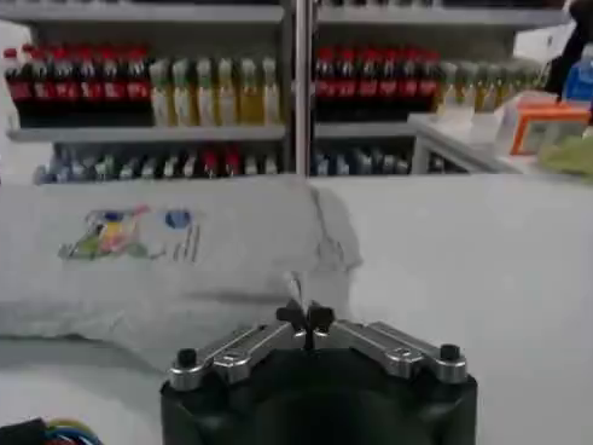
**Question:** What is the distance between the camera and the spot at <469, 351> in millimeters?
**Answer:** Approximately 304 mm.

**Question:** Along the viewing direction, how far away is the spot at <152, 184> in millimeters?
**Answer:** Maybe 628 mm.

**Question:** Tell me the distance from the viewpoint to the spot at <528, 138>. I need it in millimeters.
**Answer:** 820 mm or so.

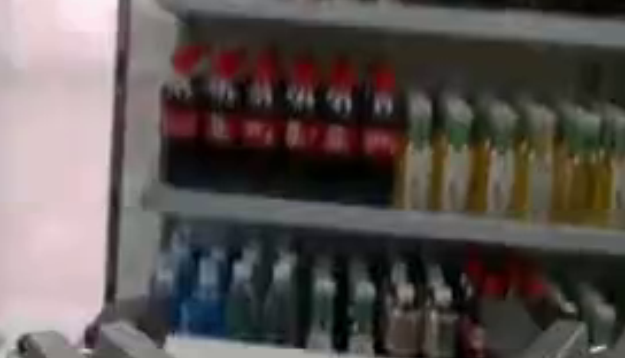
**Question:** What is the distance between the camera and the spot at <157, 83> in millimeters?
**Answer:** Approximately 1365 mm.

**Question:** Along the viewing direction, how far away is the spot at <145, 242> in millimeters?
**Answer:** Maybe 1433 mm.

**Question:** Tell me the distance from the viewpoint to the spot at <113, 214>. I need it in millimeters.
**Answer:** 1284 mm or so.

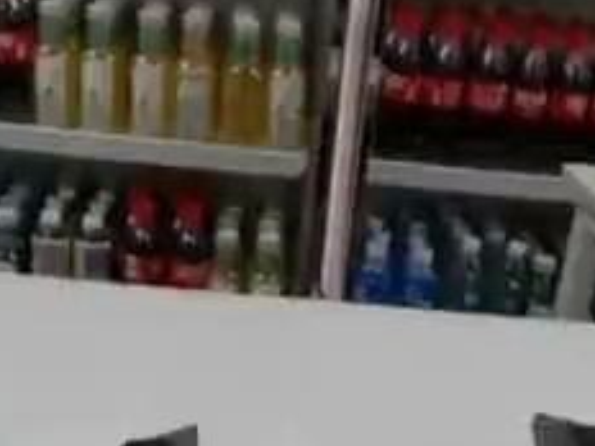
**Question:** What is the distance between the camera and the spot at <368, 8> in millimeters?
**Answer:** Approximately 1191 mm.

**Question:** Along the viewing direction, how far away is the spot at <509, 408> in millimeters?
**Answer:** Maybe 530 mm.

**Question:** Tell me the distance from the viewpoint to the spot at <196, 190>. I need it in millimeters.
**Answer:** 1533 mm or so.

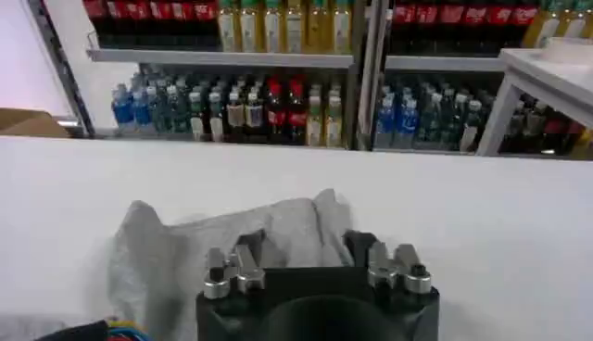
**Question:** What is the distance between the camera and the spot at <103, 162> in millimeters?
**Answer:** Approximately 320 mm.

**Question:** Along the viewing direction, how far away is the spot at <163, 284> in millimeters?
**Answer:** Maybe 192 mm.

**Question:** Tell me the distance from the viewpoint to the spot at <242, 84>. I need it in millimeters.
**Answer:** 1179 mm or so.

